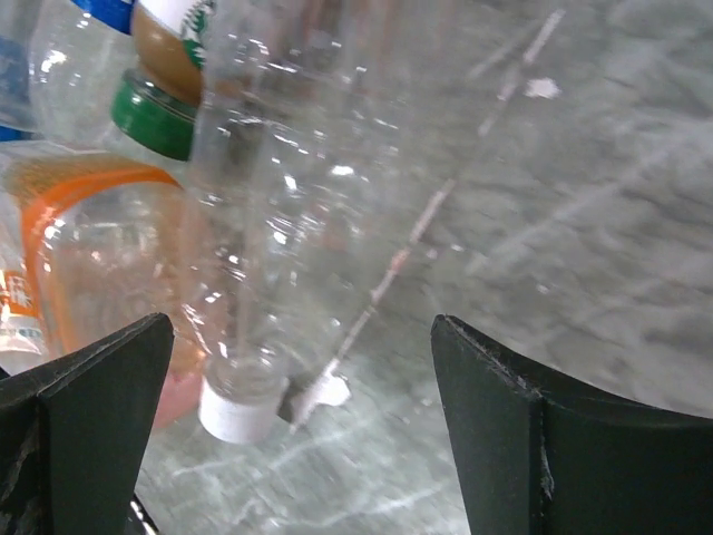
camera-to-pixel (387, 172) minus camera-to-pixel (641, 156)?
Roughly 3.7 cm farther from the camera.

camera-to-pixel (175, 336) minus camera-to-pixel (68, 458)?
Roughly 9.4 cm farther from the camera.

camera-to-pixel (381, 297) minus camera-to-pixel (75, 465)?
Roughly 8.6 cm farther from the camera.

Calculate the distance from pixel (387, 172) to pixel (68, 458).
Looks like 12.9 cm.

